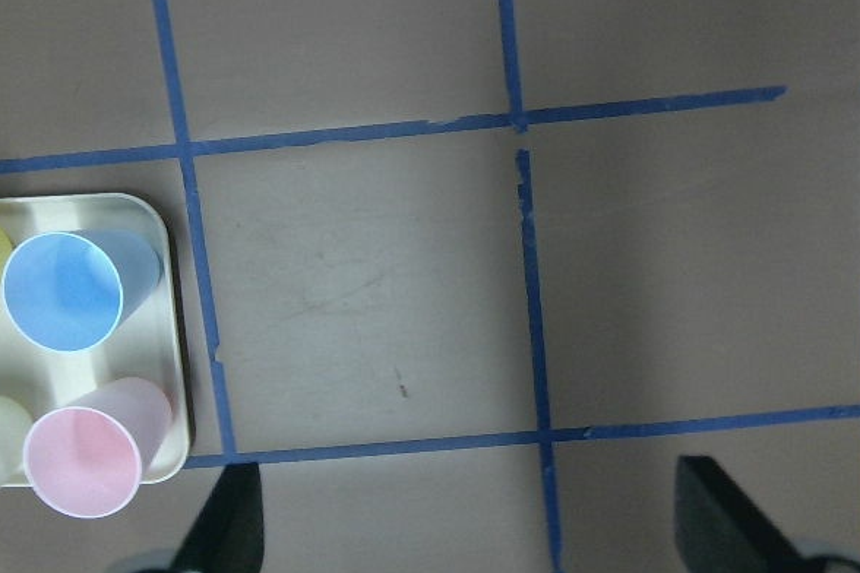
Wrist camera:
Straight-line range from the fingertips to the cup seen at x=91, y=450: 15 in.
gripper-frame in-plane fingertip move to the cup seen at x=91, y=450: Left by 9 in, then down by 5 in.
